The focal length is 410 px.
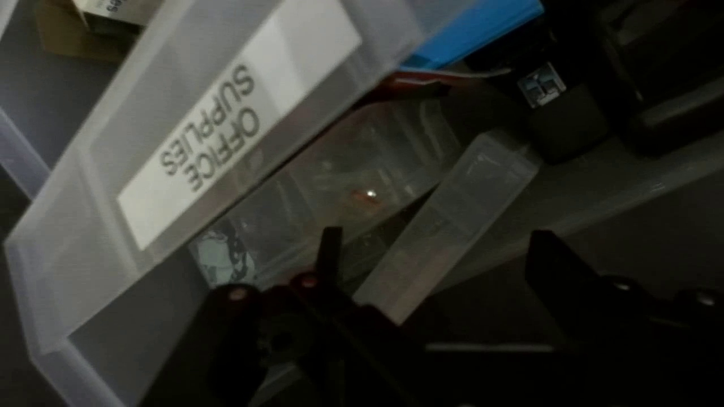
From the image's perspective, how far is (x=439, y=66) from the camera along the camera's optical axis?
142 mm

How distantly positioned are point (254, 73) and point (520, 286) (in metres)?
0.33

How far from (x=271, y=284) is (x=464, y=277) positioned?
0.19m

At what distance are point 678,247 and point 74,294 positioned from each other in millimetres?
345

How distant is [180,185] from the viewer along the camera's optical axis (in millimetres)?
100

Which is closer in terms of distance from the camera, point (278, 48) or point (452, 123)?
point (278, 48)

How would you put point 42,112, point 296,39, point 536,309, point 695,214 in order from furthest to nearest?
1. point 536,309
2. point 695,214
3. point 42,112
4. point 296,39

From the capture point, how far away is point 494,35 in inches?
5.30

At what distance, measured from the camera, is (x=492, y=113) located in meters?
0.17

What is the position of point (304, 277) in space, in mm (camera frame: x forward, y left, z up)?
(117, 16, -21)

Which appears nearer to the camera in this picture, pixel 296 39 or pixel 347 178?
pixel 296 39

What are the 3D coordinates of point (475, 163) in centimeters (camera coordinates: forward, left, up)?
(14.5, -4.0, 1.4)

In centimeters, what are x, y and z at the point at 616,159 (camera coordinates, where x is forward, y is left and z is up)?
(26.1, -16.0, 2.8)

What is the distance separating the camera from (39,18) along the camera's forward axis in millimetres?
199

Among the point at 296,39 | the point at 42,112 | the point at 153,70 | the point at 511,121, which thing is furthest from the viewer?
the point at 42,112

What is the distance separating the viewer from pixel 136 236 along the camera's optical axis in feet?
0.36

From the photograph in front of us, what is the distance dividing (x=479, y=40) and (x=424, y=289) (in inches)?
3.59

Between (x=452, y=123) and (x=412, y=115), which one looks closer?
(x=412, y=115)

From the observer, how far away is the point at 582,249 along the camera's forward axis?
0.33 m

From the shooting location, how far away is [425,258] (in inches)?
6.22

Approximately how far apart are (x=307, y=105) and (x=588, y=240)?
307 millimetres

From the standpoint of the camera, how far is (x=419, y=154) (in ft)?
0.49

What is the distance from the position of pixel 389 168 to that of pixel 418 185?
0.01 metres
